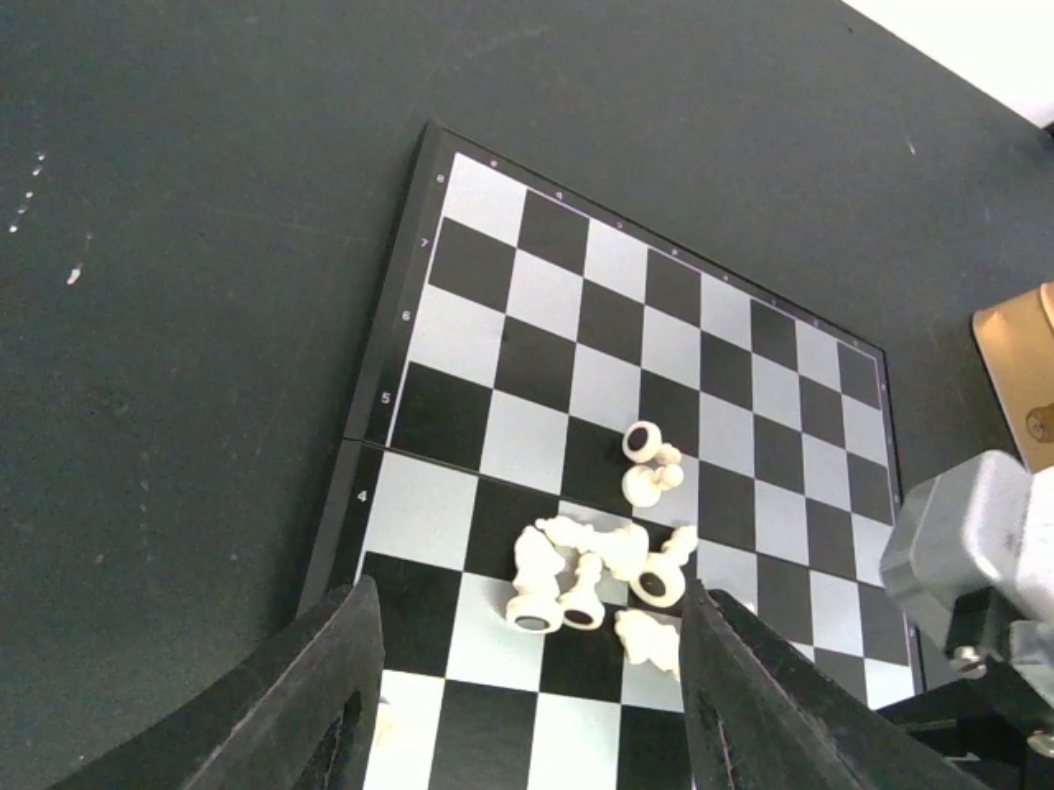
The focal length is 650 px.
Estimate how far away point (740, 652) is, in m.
0.070
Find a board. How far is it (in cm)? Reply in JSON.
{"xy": [539, 325], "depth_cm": 25.0}
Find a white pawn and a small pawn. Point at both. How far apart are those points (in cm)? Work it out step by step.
White pawn: at (536, 613), depth ≈ 19.3 cm
Small pawn: at (583, 609), depth ≈ 20.3 cm
Offset across the image ≈ 1.5 cm
Depth offset = 20.3 - 19.3 = 1.0 cm
Total distance = √(offset across the image² + depth offset²) = √(1.5² + 1.0²) = 1.8 cm
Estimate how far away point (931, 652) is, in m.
0.301
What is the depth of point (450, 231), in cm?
24.5
